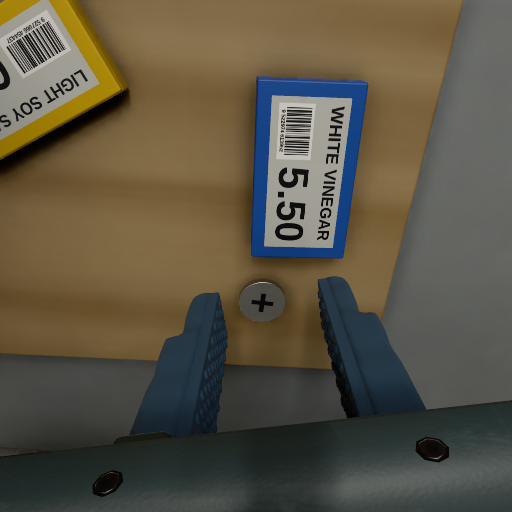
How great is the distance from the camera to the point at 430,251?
0.230 meters

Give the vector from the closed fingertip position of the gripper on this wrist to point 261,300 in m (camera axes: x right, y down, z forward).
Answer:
(-0.003, 0.003, 0.058)

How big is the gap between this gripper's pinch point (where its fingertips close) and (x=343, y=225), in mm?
58

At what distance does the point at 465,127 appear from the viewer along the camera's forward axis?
201mm

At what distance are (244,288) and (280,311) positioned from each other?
2.3 cm

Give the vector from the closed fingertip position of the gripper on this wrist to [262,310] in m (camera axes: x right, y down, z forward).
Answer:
(-0.002, 0.009, 0.061)

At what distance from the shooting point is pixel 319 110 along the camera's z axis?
0.566 feet

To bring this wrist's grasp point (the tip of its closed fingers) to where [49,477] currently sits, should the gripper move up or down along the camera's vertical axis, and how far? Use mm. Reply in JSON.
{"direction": "down", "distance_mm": 17}

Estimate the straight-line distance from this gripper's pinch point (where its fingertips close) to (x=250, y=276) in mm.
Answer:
59

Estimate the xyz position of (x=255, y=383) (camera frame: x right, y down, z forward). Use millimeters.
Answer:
(0, 80, 269)

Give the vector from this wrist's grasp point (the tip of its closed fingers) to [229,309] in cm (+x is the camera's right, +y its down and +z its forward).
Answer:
(-2.0, 0.9, 6.7)

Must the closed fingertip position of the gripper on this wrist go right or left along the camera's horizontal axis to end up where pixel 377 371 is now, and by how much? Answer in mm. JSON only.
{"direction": "right", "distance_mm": 23}

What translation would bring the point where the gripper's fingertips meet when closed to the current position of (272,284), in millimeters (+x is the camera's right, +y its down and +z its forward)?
(3, -5, 55)

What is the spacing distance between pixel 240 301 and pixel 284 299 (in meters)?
0.023

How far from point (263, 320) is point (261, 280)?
23 mm

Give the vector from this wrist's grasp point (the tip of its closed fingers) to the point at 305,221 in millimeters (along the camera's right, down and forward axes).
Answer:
(17, -35, 31)

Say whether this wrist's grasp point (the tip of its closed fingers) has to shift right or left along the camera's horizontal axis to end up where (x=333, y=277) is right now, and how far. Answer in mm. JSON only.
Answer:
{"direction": "right", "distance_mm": 22}

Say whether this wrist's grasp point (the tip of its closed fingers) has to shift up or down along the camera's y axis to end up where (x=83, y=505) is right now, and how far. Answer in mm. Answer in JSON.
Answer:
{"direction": "down", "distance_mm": 18}

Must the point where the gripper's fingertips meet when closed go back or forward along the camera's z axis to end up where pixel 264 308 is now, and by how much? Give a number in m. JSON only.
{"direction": "forward", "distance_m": 0.061}

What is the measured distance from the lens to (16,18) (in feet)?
0.510
